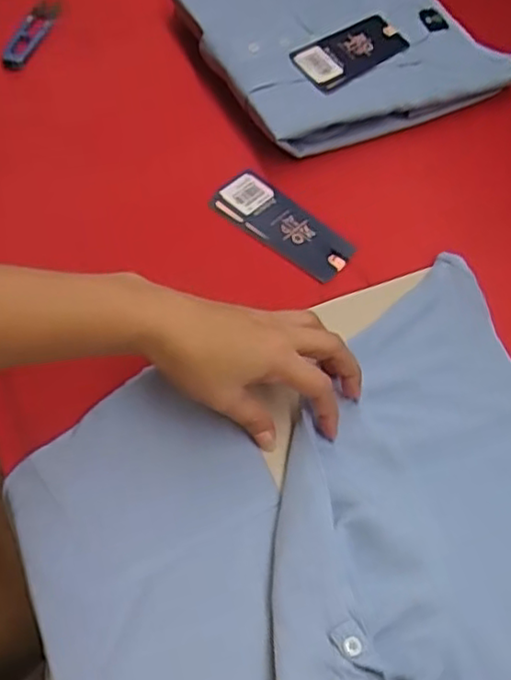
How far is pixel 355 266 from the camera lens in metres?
0.528

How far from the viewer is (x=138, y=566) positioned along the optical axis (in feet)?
1.278

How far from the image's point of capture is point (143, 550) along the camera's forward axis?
0.396 m

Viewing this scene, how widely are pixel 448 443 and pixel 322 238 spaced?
0.198 metres

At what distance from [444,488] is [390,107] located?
348 mm

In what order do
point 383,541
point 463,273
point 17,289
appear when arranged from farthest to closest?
point 463,273 > point 383,541 > point 17,289

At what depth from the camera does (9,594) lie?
21.48 inches

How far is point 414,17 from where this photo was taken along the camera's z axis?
659 millimetres

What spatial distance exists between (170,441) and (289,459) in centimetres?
8.1

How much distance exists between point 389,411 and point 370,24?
384 millimetres

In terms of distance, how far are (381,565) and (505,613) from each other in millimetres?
84

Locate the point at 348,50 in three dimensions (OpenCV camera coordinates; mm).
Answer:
(84, -256, 614)

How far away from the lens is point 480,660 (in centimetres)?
37.4

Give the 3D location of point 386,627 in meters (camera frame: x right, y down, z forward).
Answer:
(0.078, 0.170, 0.374)

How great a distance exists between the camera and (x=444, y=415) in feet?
1.491

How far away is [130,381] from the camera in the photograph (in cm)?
45.2

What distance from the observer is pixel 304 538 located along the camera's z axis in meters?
0.399

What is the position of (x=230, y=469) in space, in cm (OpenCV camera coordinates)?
(-1.7, 8.6, 43.2)

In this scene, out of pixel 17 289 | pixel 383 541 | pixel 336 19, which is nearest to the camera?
pixel 17 289

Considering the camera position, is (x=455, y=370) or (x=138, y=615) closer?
(x=138, y=615)

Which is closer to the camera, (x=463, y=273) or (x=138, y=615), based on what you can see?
(x=138, y=615)

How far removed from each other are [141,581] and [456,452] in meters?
0.222

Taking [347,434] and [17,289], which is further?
[347,434]
